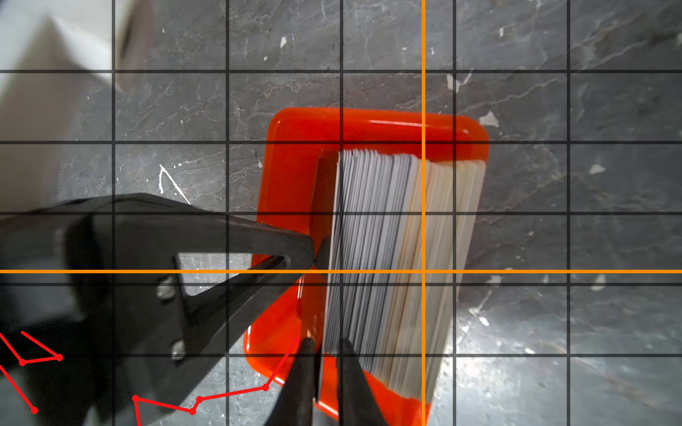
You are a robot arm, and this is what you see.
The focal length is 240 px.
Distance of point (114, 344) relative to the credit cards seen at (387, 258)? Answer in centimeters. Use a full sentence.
The credit cards seen at (387, 258) and point (114, 344) are 8.9 cm apart.
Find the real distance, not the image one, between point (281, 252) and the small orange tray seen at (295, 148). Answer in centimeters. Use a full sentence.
The direct distance between point (281, 252) and the small orange tray seen at (295, 148) works out to 5.4 cm.
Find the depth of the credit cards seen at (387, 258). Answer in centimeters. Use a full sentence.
The camera sees the credit cards seen at (387, 258) at a depth of 9.3 cm.
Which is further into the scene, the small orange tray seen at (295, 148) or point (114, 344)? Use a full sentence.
Between point (114, 344) and the small orange tray seen at (295, 148), the one that lies farther from the camera is the small orange tray seen at (295, 148).
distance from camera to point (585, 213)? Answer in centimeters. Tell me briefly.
The distance between the lens and point (585, 213) is 10.3 cm.
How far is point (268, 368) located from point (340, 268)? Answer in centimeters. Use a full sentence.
Measured in 3D, the distance from point (268, 368) to point (340, 268) is 7.5 cm.
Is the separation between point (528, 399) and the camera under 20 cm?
Yes
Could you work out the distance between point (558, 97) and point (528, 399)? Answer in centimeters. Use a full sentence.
Taking depth into account, point (558, 97) and point (528, 399) are 13.2 cm apart.
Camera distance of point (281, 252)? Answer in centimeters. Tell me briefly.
Point (281, 252) is at a depth of 10.9 cm.
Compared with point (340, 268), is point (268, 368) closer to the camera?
No
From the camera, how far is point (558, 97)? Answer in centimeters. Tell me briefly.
Point (558, 97) sits 10.5 cm from the camera.
